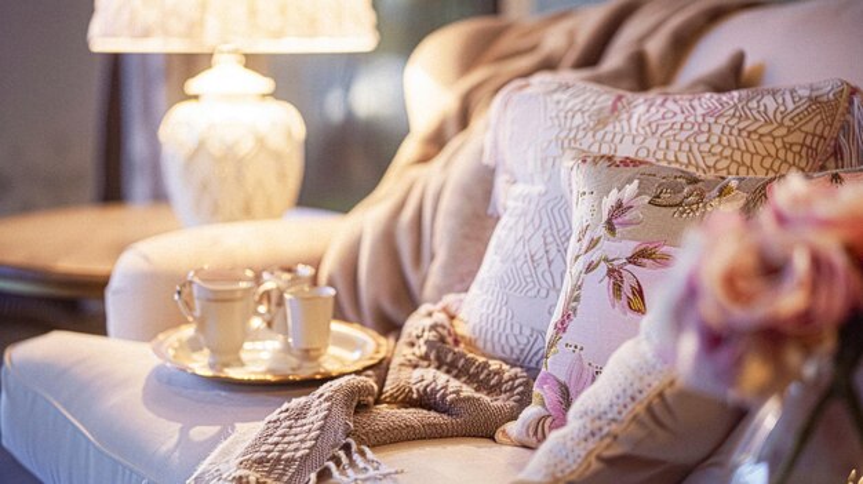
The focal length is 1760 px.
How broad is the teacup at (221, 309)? 0.3 feet
